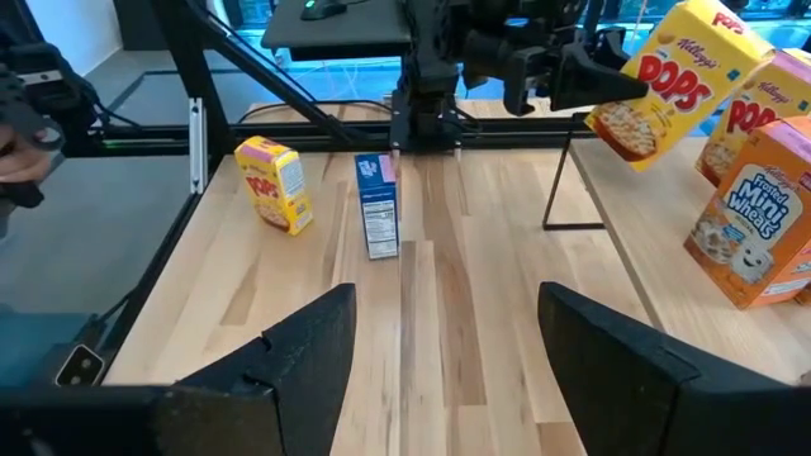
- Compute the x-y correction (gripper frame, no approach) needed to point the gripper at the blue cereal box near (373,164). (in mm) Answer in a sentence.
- The alignment correction needed for the blue cereal box near (373,164) in the end effector's frame is 60 mm to the left and 47 mm down.
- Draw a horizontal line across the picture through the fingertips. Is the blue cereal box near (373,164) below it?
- No.
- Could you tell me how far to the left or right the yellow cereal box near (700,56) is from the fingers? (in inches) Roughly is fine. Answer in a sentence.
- The arm's lateral step to align the jaws with the yellow cereal box near (700,56) is 8 in to the right.
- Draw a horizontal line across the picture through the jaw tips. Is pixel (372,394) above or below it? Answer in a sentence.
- Pixel (372,394) appears below the jaw tips in the picture.
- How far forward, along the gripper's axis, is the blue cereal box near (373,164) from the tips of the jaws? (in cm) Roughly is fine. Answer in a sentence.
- The gripper's remaining advance to be level with the blue cereal box near (373,164) is 40 cm.
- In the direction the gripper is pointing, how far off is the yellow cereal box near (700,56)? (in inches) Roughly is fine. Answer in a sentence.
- The along-axis distance from the fingertips to the yellow cereal box near (700,56) works out to 10 in.
